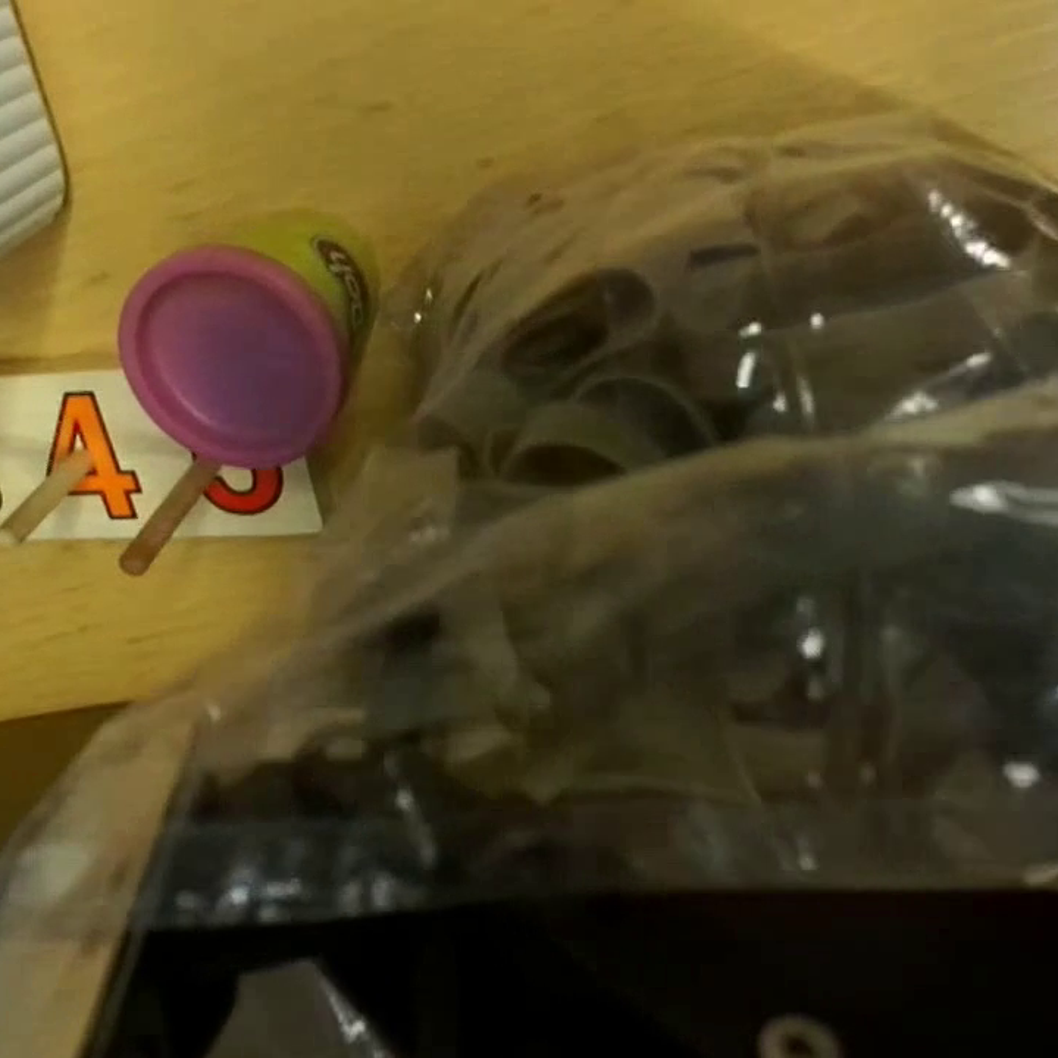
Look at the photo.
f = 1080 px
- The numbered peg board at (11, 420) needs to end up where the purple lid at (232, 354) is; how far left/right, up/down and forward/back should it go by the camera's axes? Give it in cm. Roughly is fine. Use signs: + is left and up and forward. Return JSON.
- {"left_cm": -9, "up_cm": 1, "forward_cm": -7}
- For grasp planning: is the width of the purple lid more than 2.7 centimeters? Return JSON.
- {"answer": true}
